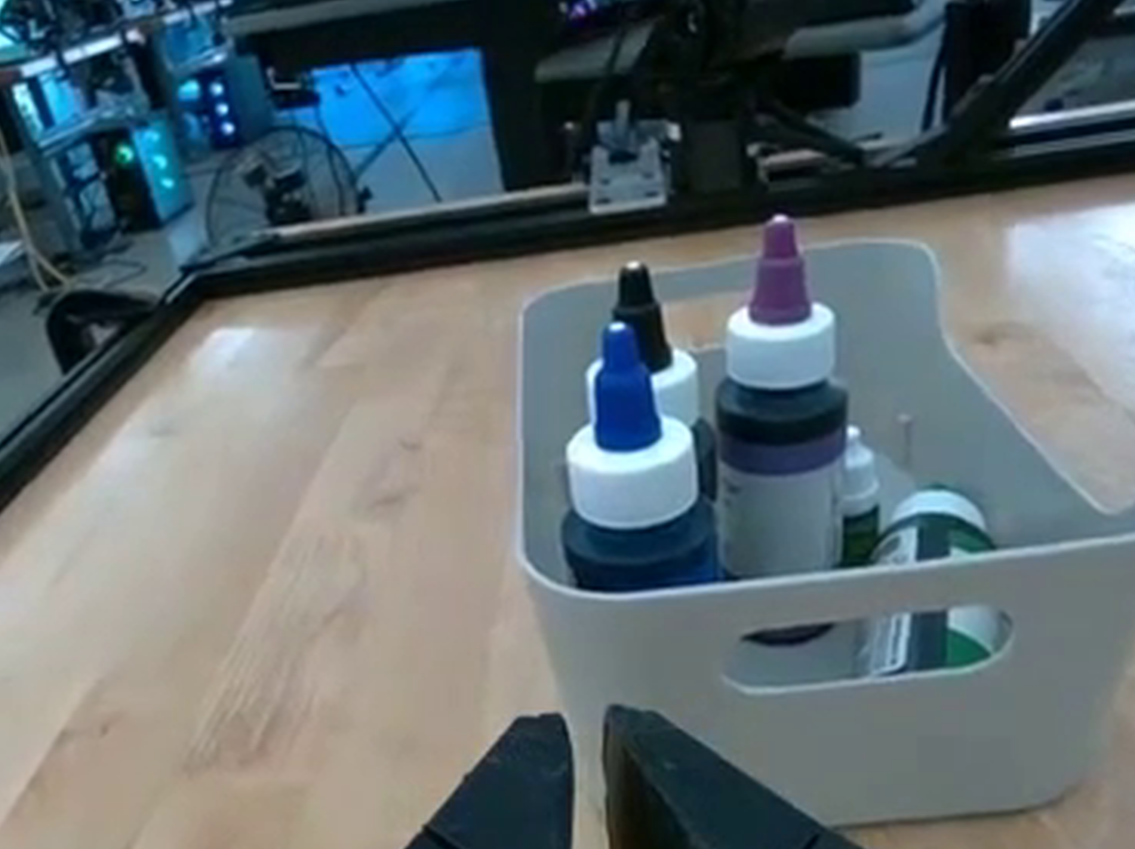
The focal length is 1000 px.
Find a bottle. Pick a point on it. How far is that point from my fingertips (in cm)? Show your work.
Where the fingertips would meet: pixel (573, 736), depth ≈ 11.0 cm
Bottle: pixel (641, 539), depth ≈ 21.5 cm
Ahead = object depth - fingertip depth = 21.5 - 11.0 = 10.5 cm
Right of the fingertips ≈ 2.4 cm
Down from the fingertips ≈ -2.4 cm
Straight-line distance = √(ahead² + right² + down²) = √(10.5² + 2.4² + (-2.4)²) = 11.0 cm
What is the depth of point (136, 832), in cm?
28.3
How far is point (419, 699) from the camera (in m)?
0.310
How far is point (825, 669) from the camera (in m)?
0.244
